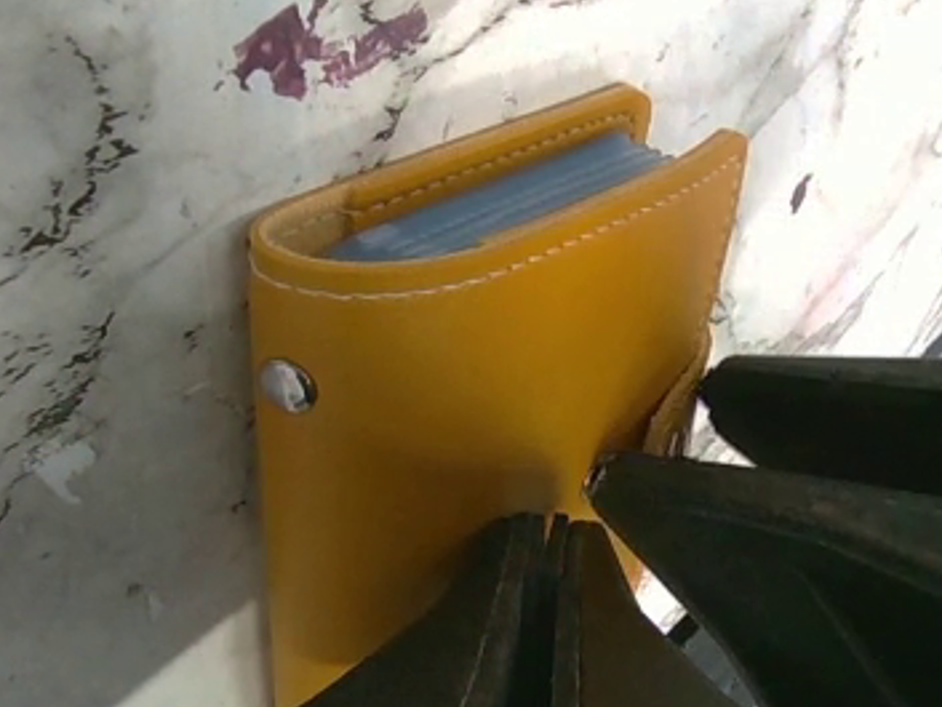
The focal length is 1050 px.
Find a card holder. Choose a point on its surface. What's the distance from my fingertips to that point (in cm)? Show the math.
Where the fingertips would meet: pixel (548, 545), depth ≈ 14.9 cm
Card holder: pixel (441, 393), depth ≈ 11.8 cm
Forward = object depth - fingertip depth = 11.8 - 14.9 = -3.1 cm
Right of the fingertips ≈ -1.1 cm
Down from the fingertips ≈ -2.1 cm
Straight-line distance = √(forward² + right² + down²) = √((-3.1)² + (-1.1)² + (-2.1)²) = 3.9 cm
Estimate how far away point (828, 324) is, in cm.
30.1
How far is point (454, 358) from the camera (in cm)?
11.6
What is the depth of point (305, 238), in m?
0.11
